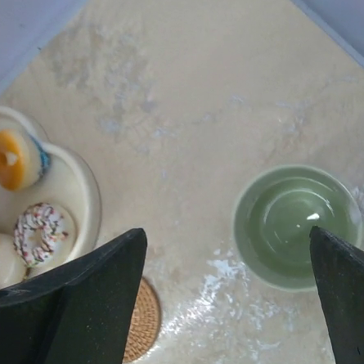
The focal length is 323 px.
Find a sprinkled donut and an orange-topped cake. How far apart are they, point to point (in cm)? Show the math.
Sprinkled donut: at (40, 232), depth ~ 33.6 cm
Orange-topped cake: at (18, 157), depth ~ 33.5 cm
Gap across the image ~ 8.2 cm
Depth gap = 33.6 - 33.5 = 0.1 cm
Straight-line distance = sqrt(gap across the image**2 + depth gap**2) = sqrt(8.2**2 + 0.1**2) = 8.2 cm
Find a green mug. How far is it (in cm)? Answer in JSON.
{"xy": [297, 225], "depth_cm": 29.8}
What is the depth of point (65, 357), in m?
0.08
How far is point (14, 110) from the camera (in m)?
0.38
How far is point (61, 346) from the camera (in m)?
0.07
